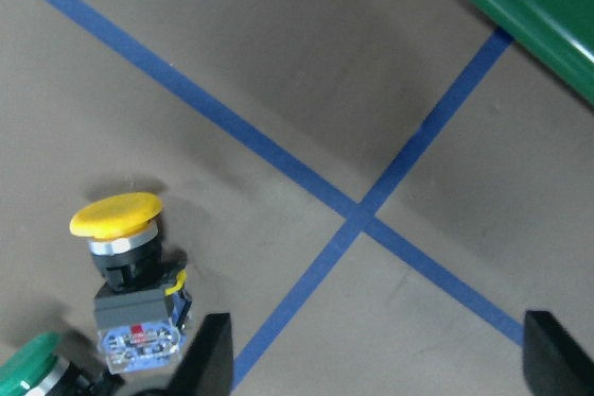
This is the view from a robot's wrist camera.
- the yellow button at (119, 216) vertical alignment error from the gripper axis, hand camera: 0.8 inches up
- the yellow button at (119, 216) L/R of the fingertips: Left
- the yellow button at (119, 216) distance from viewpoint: 8.5 inches
